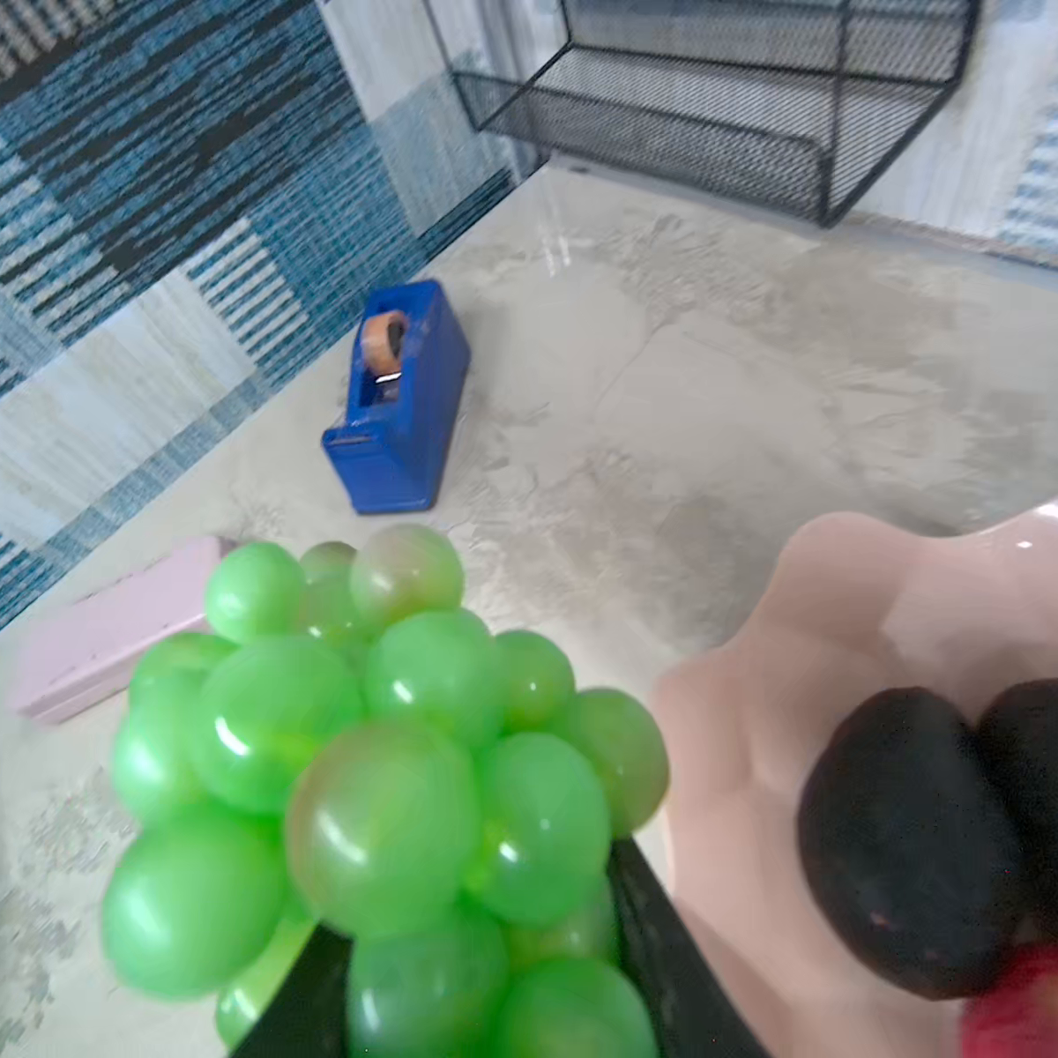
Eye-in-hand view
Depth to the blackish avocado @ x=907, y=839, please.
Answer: Its depth is about 186 mm.
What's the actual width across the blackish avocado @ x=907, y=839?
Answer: Maybe 65 mm.
